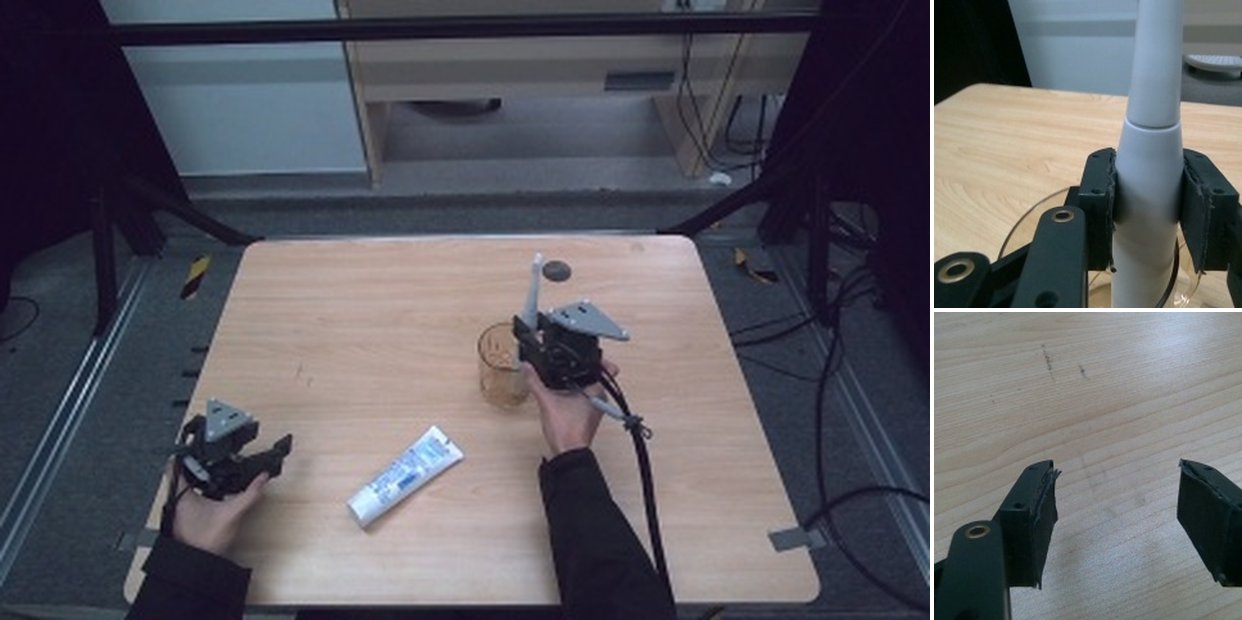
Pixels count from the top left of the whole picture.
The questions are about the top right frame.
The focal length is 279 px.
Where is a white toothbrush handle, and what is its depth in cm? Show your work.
Location: (1151, 167)
Edges: (1117, 153), (1182, 155)
Size in the image = √((1182 - 1117)² + (155 - 153)²) = 65 px
Actual size ≈ 2.1 cm
Depth = focal length × actual size / size in the image = 279 × 2.1 / 65 = 9.0 cm
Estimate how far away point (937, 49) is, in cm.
123.4
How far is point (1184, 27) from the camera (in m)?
1.19
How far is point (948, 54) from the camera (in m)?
1.28
